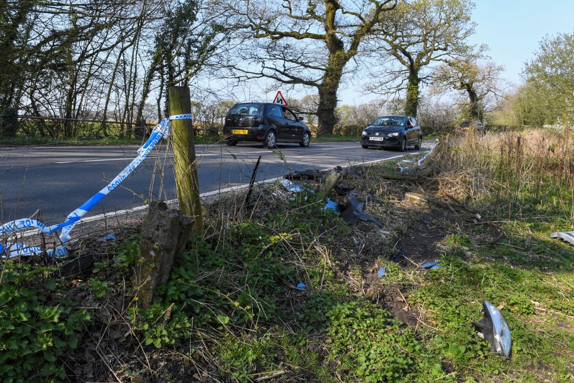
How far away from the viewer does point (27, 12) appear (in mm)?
11992

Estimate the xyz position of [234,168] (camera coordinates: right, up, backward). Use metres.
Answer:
(-1.00, 0.44, -7.51)

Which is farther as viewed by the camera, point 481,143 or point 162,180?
point 481,143

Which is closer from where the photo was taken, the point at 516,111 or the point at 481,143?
the point at 481,143

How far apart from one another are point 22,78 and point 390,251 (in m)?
14.1

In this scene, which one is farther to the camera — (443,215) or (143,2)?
(143,2)

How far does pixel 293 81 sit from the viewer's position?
93.7ft

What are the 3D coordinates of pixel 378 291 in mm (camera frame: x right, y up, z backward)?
(863, -943, -3734)

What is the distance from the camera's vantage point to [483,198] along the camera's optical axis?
7262 mm

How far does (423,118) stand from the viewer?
669 inches

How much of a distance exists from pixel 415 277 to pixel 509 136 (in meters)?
5.61

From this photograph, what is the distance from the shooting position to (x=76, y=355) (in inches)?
90.4

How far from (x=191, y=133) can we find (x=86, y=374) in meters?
1.78

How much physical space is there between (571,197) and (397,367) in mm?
7004

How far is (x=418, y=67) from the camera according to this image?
34.4 m

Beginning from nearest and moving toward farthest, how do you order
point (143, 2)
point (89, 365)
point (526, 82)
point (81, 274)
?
point (89, 365) < point (81, 274) < point (143, 2) < point (526, 82)

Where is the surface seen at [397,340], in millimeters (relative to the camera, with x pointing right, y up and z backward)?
(875, -1184, -3129)

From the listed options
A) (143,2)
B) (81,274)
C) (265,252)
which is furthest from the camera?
(143,2)

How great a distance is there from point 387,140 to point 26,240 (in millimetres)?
15006

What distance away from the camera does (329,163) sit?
10094 mm

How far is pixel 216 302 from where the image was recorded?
2881mm

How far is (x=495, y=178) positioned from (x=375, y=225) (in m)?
4.03

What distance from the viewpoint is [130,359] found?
2.40m
